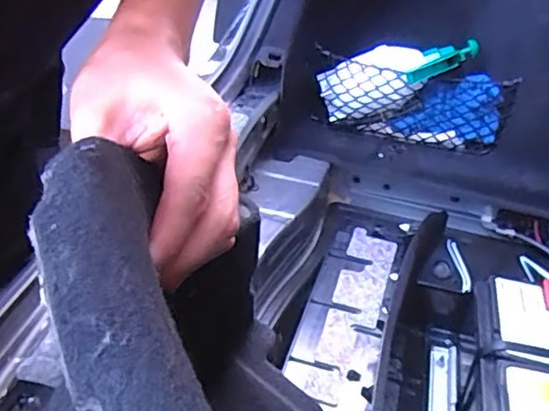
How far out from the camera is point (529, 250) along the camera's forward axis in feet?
3.475

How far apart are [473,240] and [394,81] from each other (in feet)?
1.074

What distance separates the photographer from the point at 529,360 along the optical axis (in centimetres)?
80.8

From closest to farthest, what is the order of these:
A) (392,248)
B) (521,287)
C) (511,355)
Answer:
(511,355) < (521,287) < (392,248)

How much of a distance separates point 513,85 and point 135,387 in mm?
1021

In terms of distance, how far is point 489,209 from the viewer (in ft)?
3.534

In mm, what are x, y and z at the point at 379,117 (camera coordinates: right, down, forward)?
(197, -165, 1097)

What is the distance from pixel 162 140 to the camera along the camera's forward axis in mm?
298

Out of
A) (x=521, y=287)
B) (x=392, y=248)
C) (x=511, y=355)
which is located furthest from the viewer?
(x=392, y=248)

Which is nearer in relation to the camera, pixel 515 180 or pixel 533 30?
pixel 533 30

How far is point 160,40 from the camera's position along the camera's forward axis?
0.323 m

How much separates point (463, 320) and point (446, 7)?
573 mm

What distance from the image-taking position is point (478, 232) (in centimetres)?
108.9

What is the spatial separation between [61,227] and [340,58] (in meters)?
0.939

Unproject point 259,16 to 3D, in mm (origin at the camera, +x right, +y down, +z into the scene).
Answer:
(-25, -315, 972)

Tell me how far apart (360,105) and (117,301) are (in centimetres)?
97.2

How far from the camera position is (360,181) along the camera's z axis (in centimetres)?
113.4

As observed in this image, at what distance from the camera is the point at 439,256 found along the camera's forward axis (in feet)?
3.530

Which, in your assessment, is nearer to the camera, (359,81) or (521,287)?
(521,287)

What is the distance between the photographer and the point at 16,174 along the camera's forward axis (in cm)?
57.1

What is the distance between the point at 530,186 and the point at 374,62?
1.163ft

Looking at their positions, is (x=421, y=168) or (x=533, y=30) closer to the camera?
(x=533, y=30)

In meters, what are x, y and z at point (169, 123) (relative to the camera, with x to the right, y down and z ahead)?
(-0.052, -0.040, 0.289)
